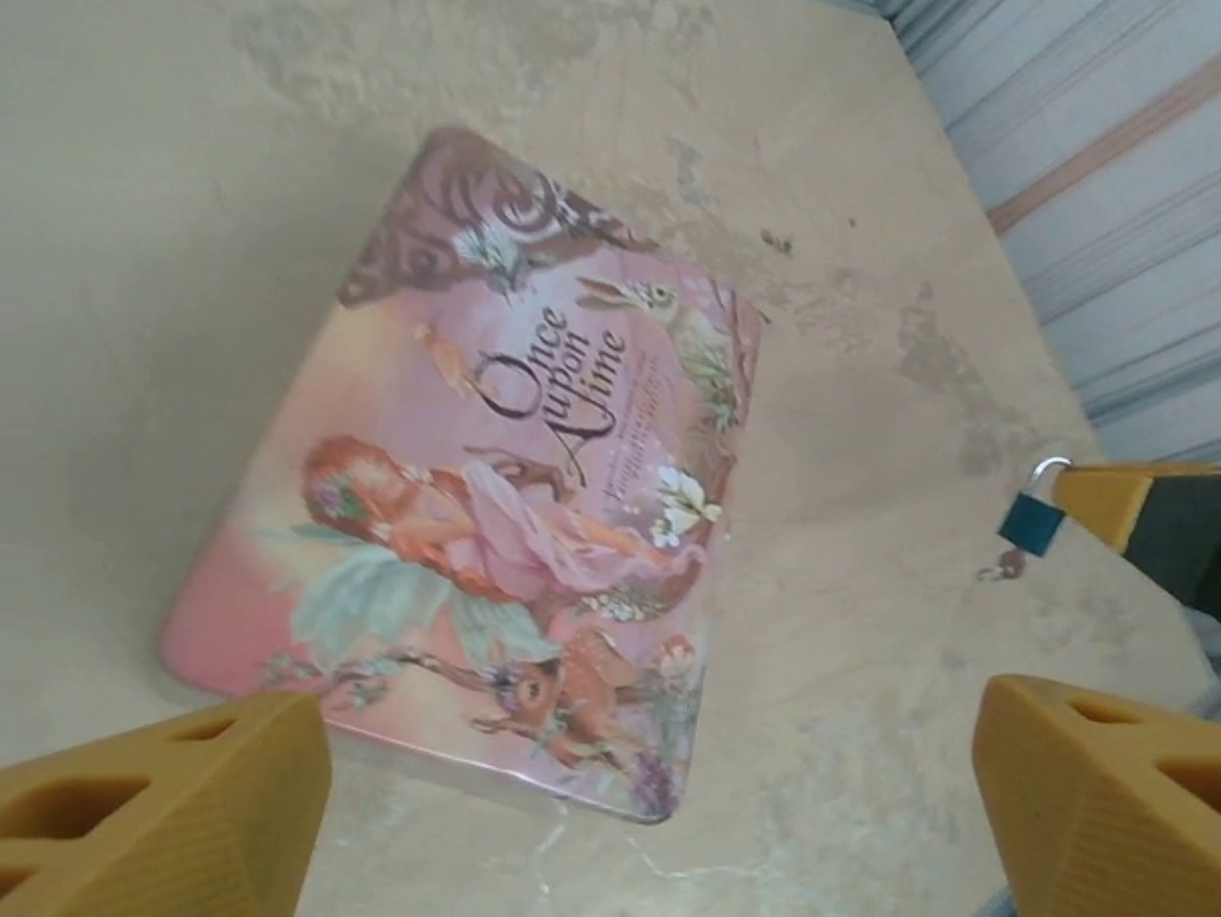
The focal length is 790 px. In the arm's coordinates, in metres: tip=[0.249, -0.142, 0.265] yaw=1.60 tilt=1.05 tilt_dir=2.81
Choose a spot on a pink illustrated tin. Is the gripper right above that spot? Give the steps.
Pink illustrated tin: pixel (472, 525)
Where the gripper would land: (287, 810)
Gap right in the picture ~ 0.030 m
Gap up in the picture ~ 0.088 m
Picture right, in the arm's axes = (cos(yaw), sin(yaw)) = (cos(1.60), sin(1.60)) = (-0.029, 1.000)
Picture up, in the arm's axes = (-sin(yaw), cos(yaw)) = (-1.000, -0.029)
Move = gap right * picture right + gap up * picture up = 0.030 * (-0.029, 1.000) + 0.088 * (-1.000, -0.029) = (-0.089, 0.027) m
New position = tip + move = (0.249, -0.142) + (-0.089, 0.027) = (0.160, -0.115) m
Distance to move = sqrt((-0.089)**2 + 0.027**2) = 0.093 m
Lined up (within 0.02 m)? 0.093 >= 0.02, so no
